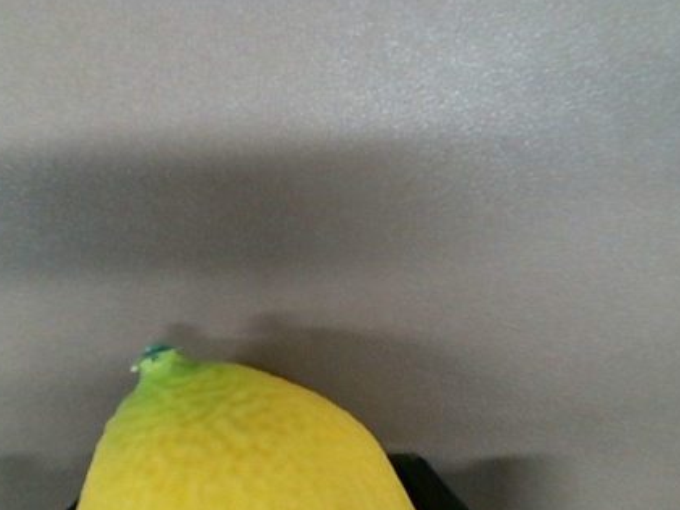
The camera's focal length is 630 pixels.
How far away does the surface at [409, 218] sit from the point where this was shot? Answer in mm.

roughly 136 millimeters

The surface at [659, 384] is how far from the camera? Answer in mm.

roughly 143 millimeters

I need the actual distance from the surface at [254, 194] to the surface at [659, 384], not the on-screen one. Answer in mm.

roughly 100 millimeters

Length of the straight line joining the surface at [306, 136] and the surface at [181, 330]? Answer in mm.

roughly 51 millimeters

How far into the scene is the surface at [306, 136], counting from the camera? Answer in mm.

roughly 133 millimeters

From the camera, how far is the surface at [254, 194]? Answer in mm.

roughly 135 millimeters

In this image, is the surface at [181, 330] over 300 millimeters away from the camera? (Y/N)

N

